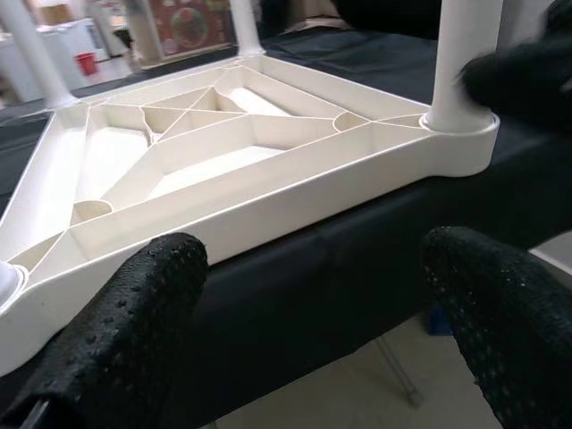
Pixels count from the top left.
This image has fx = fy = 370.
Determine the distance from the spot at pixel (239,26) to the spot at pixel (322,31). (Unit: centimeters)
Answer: About 42.3cm apart.
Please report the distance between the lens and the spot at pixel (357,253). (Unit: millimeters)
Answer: About 265mm.
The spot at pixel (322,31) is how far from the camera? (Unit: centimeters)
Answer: That's 99.1cm.
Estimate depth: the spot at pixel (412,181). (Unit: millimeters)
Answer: The spot at pixel (412,181) sits about 287mm away.
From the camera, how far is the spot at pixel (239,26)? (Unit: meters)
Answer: I'd say 0.646m.
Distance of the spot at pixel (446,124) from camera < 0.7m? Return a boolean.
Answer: true
